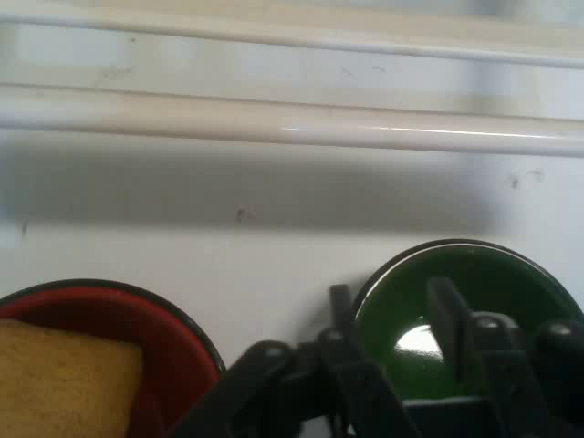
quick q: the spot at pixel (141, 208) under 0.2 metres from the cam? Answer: no
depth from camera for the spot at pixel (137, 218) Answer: about 33.8 centimetres
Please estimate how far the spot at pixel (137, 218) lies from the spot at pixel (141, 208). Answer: about 0.7 centimetres
